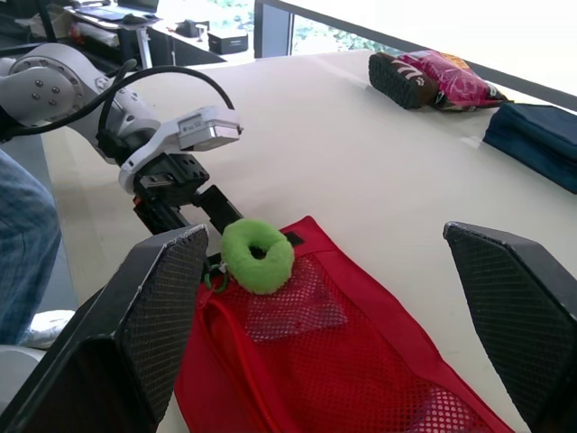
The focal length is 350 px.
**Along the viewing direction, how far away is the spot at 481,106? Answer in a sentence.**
Looking through the camera, the spot at 481,106 is about 638 mm away.

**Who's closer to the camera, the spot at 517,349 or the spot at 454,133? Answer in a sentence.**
Weighing the spot at 517,349 against the spot at 454,133 for camera distance, the nearer is the spot at 517,349.

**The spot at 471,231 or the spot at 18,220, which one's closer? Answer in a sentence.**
Between the spot at 18,220 and the spot at 471,231, the one more in the foreground is the spot at 471,231.

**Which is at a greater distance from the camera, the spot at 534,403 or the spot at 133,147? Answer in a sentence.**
Checking the spot at 534,403 against the spot at 133,147, the farther from the camera turns out to be the spot at 133,147.

